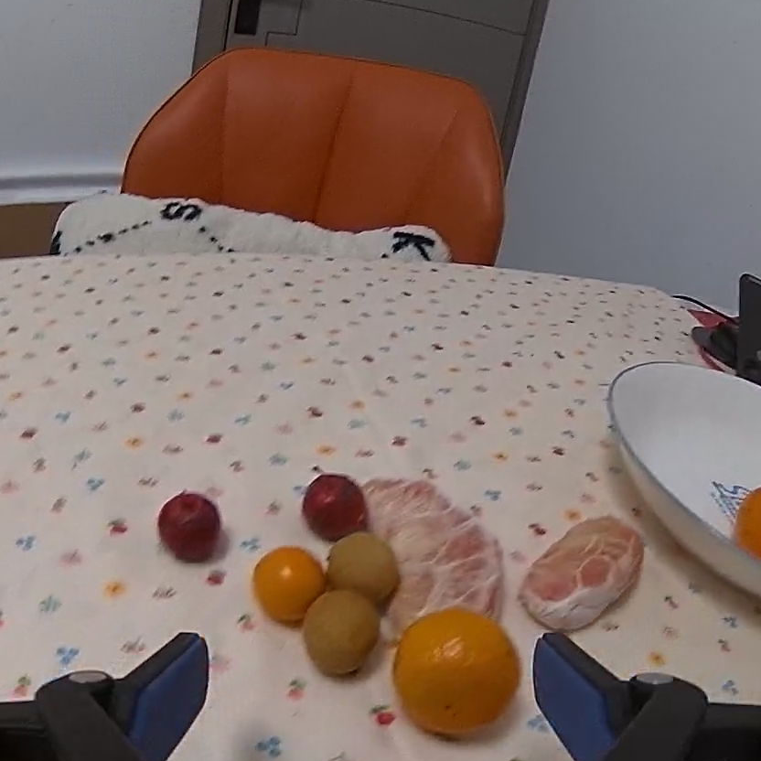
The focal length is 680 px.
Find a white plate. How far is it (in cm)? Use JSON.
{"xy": [702, 439], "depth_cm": 37.1}
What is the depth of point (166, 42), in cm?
129.8
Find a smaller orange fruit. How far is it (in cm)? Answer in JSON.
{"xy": [286, 575], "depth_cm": 22.0}
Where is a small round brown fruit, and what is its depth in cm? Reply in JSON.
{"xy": [342, 625], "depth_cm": 20.7}
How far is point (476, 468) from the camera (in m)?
0.324
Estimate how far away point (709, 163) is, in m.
1.074
